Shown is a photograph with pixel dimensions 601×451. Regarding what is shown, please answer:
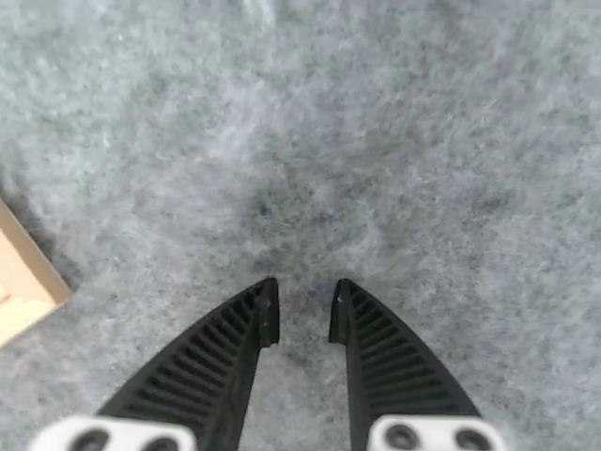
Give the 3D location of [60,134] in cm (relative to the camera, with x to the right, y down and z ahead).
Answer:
(-7.0, -2.5, 12.7)

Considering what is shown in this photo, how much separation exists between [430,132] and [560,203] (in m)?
0.044

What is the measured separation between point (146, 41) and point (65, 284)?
77mm

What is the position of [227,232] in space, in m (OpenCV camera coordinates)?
(-0.021, 0.004, 0.129)

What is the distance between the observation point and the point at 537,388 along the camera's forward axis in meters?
0.133

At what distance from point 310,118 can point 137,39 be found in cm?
5.4

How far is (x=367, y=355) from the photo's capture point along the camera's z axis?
0.307 feet

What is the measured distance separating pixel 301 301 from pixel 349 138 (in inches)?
2.01

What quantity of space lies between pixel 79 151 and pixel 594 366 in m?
0.170

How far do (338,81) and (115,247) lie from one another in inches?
3.27

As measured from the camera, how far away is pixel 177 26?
121mm

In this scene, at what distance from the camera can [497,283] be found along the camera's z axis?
129 millimetres

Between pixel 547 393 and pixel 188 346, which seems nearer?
pixel 188 346

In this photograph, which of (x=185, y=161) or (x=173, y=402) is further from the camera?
(x=185, y=161)

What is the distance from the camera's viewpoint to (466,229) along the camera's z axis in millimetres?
127

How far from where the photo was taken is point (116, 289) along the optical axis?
132 mm

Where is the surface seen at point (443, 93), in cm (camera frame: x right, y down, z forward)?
(4.2, -3.6, 12.2)

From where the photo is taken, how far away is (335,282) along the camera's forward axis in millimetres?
130

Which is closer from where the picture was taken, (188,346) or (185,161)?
(188,346)

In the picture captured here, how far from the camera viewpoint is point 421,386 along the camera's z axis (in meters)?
0.083

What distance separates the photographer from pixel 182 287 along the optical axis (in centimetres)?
13.1
